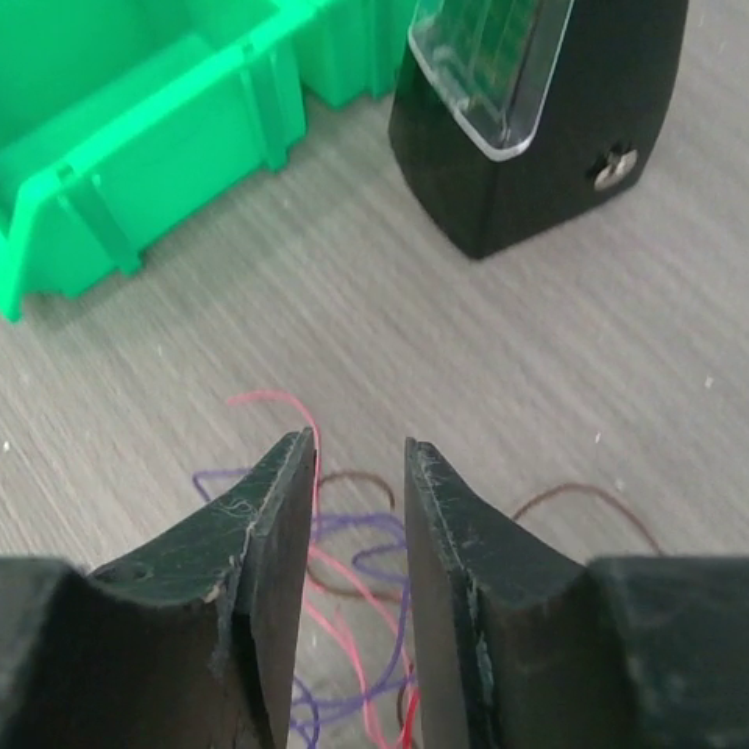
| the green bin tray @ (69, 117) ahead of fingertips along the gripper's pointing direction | 25cm. |
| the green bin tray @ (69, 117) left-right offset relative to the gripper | Left 16cm. |
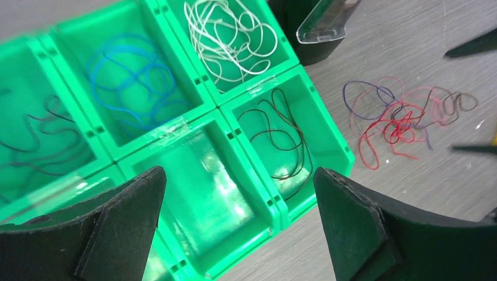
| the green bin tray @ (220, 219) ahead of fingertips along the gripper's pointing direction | 6cm. |
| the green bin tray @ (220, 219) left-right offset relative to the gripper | Left 4cm. |
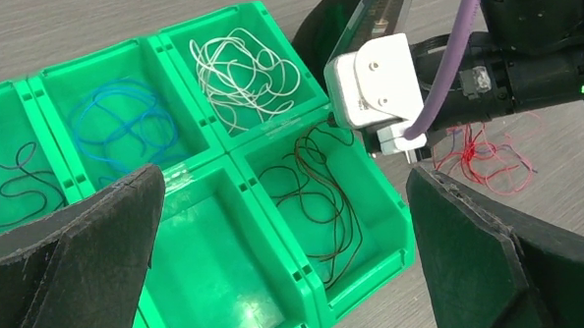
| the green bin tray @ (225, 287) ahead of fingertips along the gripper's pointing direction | 6cm. |
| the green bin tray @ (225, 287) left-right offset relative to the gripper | Left 7cm. |
